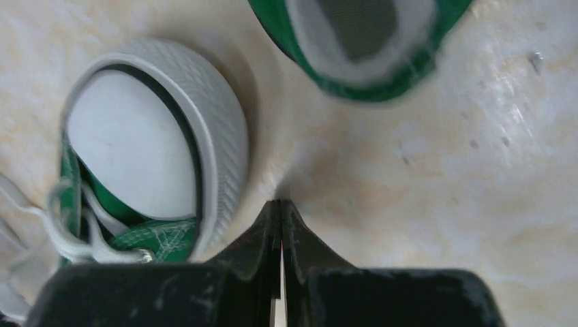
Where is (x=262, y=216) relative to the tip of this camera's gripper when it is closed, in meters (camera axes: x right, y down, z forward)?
(-0.006, 0.000, -0.032)

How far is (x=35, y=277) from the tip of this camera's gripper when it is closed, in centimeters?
28.9

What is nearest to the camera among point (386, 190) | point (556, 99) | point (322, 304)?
point (322, 304)

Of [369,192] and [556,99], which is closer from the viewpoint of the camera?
[556,99]

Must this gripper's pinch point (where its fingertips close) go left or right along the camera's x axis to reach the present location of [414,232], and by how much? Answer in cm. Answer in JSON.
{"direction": "right", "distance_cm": 6.2}

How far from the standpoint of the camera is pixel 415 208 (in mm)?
131

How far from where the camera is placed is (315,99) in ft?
0.404

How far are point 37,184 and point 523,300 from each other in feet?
1.001

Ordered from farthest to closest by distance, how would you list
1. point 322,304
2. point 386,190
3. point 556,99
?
point 386,190
point 556,99
point 322,304

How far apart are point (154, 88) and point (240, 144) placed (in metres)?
0.040

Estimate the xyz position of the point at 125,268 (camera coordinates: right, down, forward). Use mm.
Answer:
(-19, 12, 33)

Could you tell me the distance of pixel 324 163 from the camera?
135 mm

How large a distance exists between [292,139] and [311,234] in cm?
5.0

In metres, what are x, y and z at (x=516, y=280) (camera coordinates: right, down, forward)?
(0.103, 0.052, 0.131)

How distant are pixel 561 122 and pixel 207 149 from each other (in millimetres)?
127

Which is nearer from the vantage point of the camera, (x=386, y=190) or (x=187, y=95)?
(x=187, y=95)

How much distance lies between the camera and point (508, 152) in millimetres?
110

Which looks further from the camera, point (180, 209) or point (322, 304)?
point (180, 209)

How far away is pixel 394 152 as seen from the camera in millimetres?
123

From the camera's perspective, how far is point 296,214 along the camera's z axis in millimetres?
121

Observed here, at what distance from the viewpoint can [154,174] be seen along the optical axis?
113 mm

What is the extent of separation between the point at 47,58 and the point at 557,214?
0.823 feet

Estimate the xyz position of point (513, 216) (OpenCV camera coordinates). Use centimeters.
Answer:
(9.2, 2.1, 11.9)

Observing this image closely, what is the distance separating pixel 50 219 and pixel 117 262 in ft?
0.122

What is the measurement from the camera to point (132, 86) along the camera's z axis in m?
0.108

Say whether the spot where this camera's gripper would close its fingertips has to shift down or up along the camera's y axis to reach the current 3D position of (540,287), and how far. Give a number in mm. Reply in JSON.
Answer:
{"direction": "down", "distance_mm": 34}

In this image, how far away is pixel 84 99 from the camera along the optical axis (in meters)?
0.116
